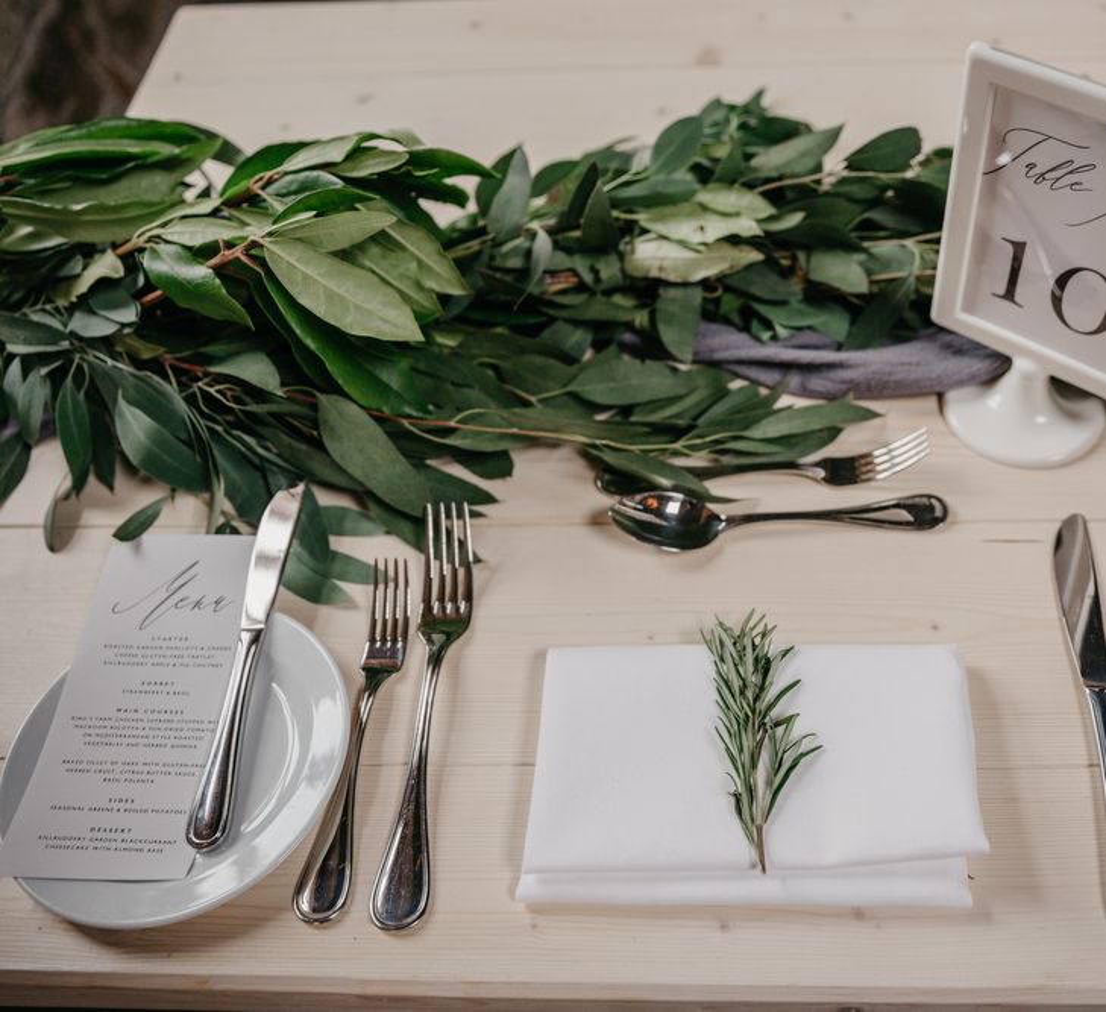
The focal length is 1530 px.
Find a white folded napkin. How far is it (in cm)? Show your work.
Position in the image: (680, 801)
Edges: (534, 788), (971, 779)
Size in the image = √((971 − 534)² + (788 − 779)²) = 437 px
Real size ≈ 20.1 cm
Distance from the camera = focal length × real size / size in the image = 1530 × 20.1 / 437 = 70.4 cm
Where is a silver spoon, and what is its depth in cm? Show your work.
Position in the image: (706, 522)
Edges: (612, 519), (945, 513)
Size in the image = √((945 − 612)² + (519 − 513)²) = 333 px
Real size ≈ 17.7 cm
Distance from the camera = focal length × real size / size in the image = 1530 × 17.7 / 333 = 81.3 cm
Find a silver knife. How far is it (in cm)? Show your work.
Position in the image: (241, 669)
Edges: (202, 848), (287, 490)
Size in the image = √((287 − 202)² + (848 − 490)²) = 368 px
Real size ≈ 18.2 cm
Distance from the camera = focal length × real size / size in the image = 1530 × 18.2 / 368 = 75.7 cm
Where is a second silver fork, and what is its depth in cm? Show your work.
Position in the image: (439, 638)
Edges: (396, 929), (454, 504)
Size in the image = √((454 − 396)² + (929 − 504)²) = 429 px
Real size ≈ 20.9 cm
Distance from the camera = focal length × real size / size in the image = 1530 × 20.9 / 429 = 74.5 cm
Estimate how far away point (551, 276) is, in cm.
90.1
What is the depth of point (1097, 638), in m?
0.746
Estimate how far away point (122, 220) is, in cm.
82.6
